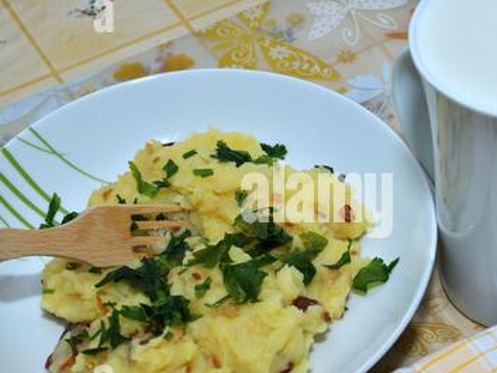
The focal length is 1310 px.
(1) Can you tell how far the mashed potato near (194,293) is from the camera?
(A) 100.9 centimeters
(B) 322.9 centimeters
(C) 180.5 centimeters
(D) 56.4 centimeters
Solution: D
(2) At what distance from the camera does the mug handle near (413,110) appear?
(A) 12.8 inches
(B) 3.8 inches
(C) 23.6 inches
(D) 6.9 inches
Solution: C
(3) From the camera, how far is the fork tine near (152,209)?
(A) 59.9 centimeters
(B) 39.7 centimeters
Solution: A
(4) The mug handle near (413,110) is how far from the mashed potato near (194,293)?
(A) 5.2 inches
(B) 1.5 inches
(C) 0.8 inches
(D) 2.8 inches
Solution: A
